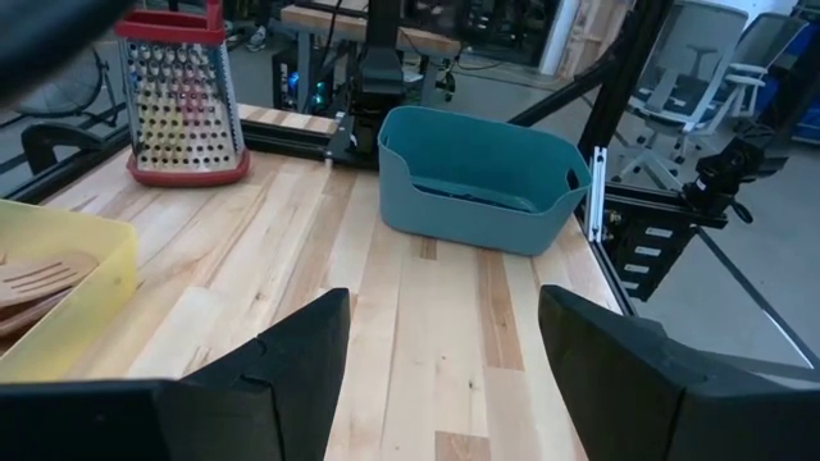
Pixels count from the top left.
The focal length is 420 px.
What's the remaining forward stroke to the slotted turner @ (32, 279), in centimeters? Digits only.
23.5
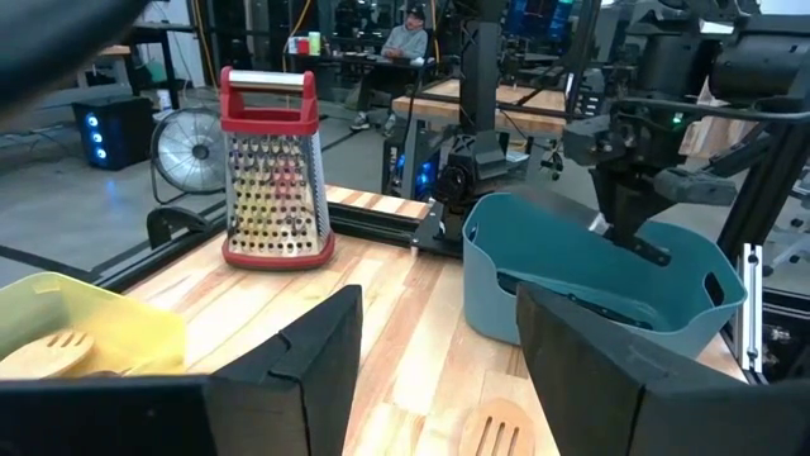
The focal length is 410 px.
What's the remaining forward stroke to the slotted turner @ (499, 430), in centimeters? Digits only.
19.2
